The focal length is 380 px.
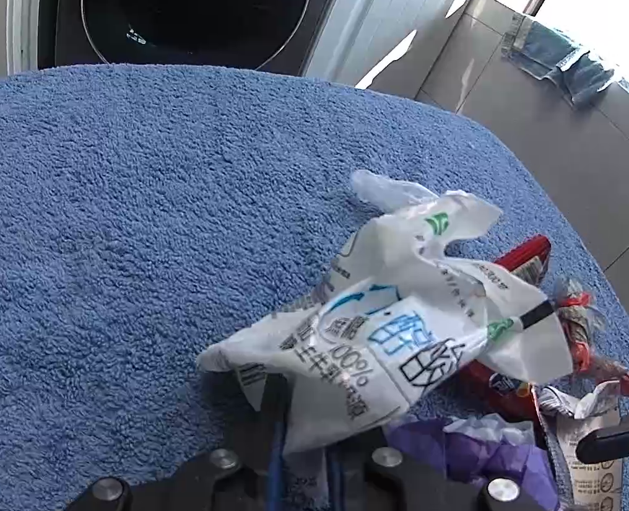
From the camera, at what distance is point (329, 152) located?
0.27 m

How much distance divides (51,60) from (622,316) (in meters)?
1.06

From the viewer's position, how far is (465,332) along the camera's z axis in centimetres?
9.0

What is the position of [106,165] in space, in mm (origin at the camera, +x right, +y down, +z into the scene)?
(-112, -51, 180)

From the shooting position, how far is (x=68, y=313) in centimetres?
12.4

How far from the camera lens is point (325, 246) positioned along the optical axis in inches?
7.74

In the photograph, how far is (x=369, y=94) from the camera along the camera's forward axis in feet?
1.21

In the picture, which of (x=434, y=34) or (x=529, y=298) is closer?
(x=529, y=298)

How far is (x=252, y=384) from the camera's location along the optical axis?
0.12m

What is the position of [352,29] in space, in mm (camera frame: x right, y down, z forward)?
(100, -588, 859)

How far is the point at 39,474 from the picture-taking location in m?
0.08

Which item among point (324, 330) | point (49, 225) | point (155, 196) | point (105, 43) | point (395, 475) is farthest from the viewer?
point (105, 43)

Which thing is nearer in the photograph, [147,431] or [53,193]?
[147,431]

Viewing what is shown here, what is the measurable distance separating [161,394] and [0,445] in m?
0.07

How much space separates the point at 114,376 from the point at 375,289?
0.10 metres

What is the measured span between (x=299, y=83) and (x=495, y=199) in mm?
209

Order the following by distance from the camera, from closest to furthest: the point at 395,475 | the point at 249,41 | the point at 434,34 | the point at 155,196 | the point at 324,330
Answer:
the point at 395,475
the point at 324,330
the point at 155,196
the point at 249,41
the point at 434,34

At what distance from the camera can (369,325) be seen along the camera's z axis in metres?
0.09

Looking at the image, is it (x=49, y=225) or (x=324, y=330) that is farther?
(x=49, y=225)

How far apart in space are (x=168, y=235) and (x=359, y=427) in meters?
0.13

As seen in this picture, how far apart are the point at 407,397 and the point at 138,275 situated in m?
0.12

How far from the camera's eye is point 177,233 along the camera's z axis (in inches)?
6.76

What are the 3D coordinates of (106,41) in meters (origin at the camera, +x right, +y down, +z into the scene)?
(-0.421, -0.454, 0.610)
